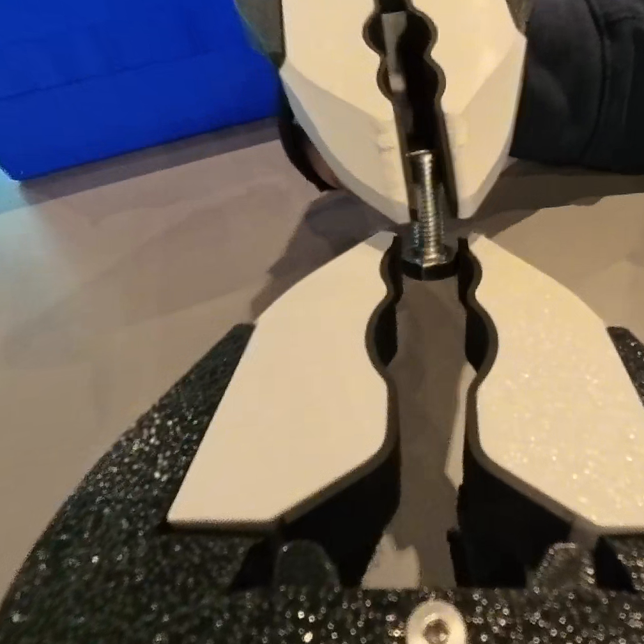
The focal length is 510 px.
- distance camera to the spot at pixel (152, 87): 0.325 m
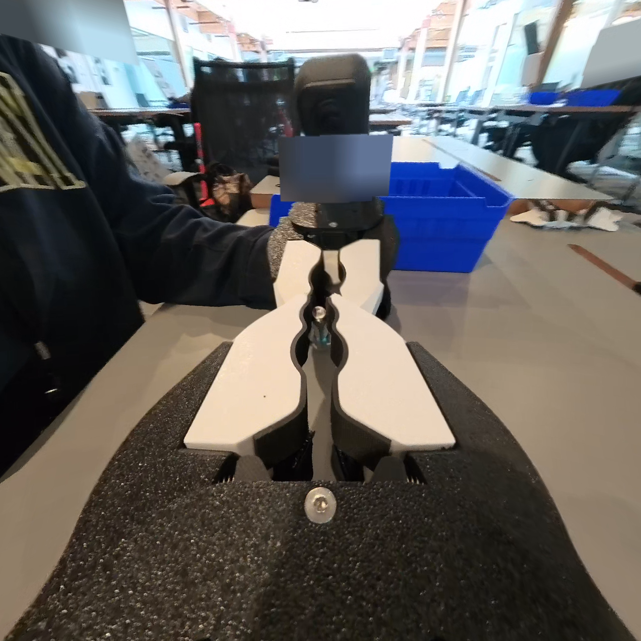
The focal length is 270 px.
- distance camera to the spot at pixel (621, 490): 0.167 m
